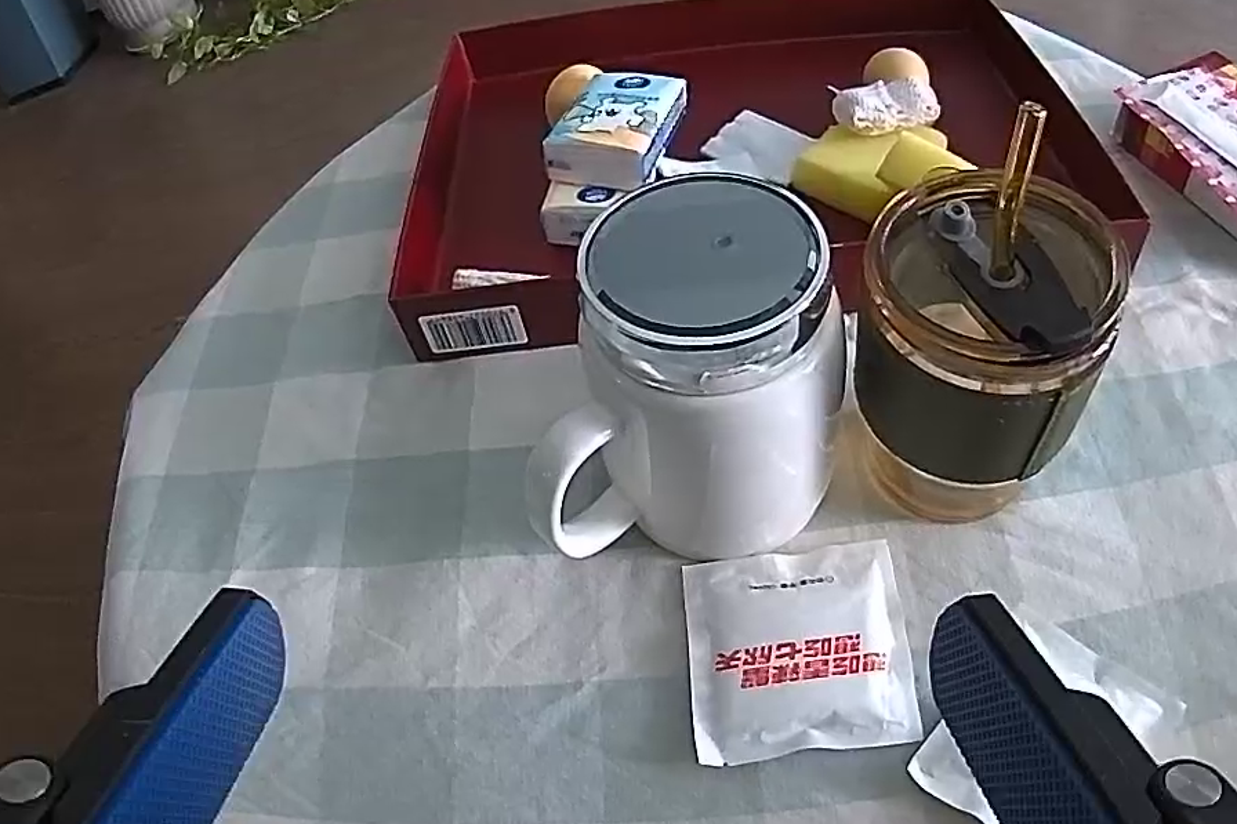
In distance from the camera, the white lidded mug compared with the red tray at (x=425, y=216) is closer.
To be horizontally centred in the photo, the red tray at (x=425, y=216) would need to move right.
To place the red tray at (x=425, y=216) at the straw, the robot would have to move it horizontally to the right in the image.
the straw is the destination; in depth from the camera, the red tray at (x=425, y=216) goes closer
